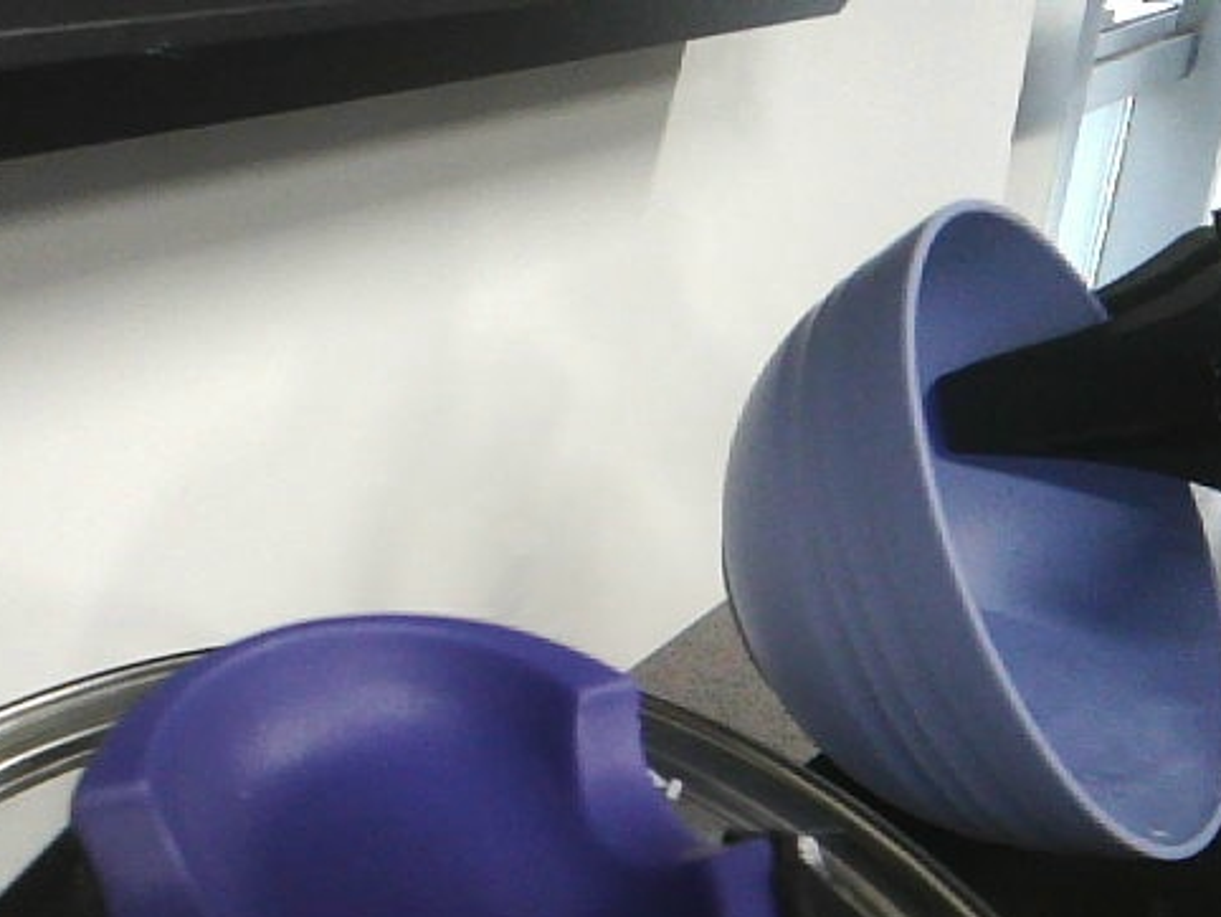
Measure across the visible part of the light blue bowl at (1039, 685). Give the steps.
True span ≈ 12.4 cm
Edge pixels: (833, 288), (1107, 851)
Span in the image = √((1107 - 833)² + (851 - 288)²) = 626 px
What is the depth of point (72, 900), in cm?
9.5
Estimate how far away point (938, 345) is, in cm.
30.9
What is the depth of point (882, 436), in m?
0.24
